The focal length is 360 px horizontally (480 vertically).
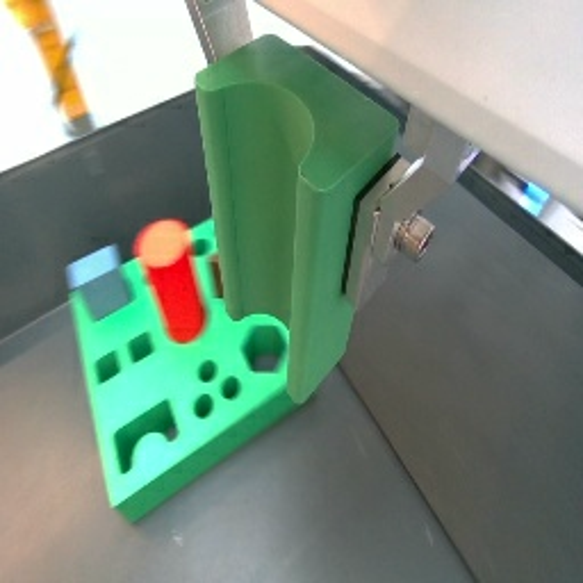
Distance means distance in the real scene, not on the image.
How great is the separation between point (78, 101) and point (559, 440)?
621 millimetres

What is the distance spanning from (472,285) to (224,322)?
27.1 cm

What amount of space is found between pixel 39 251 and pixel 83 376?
141mm

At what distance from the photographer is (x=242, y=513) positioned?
0.370 metres

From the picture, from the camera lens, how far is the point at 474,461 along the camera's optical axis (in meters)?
0.337

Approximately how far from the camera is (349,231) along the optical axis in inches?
4.92

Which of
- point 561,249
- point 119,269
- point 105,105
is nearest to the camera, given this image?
point 561,249

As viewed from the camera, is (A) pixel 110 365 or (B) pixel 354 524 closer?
(B) pixel 354 524

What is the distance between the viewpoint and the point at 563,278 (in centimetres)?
30.1

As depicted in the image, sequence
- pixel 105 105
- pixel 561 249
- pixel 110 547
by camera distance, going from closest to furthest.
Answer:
pixel 561 249
pixel 110 547
pixel 105 105

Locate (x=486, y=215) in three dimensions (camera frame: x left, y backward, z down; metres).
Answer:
(-0.197, -0.345, -0.056)

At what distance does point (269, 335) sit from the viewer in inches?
17.14

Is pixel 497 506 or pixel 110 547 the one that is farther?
pixel 110 547

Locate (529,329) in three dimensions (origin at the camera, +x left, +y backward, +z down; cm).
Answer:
(-21.9, -31.5, 2.5)

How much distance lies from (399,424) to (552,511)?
0.452 feet

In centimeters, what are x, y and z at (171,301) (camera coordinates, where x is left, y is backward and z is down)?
(11.7, -36.9, 0.8)

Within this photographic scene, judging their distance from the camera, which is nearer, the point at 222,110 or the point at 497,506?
the point at 222,110

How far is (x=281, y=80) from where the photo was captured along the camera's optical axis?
0.408 feet

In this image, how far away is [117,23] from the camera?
0.626 metres

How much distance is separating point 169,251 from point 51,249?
243mm

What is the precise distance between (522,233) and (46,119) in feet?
1.920

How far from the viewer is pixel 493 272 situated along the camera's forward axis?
33.7 cm

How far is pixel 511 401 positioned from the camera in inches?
12.63
